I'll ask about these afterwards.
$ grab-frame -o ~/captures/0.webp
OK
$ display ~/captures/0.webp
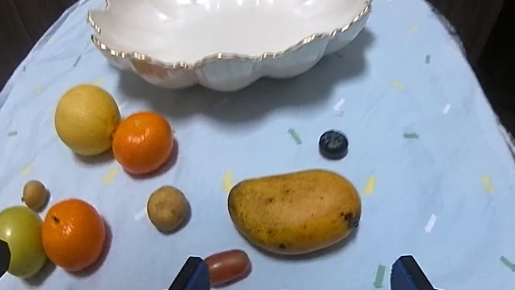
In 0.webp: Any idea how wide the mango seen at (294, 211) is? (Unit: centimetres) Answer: The mango seen at (294, 211): about 4.6 cm.
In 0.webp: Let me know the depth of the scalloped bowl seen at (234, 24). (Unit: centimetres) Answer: I'd say 31.1 cm.
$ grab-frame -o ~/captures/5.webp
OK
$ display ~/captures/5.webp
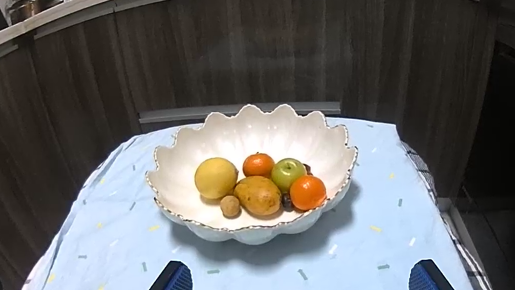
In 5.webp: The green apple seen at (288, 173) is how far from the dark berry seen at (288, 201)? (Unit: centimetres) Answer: Just about 3.6 cm.
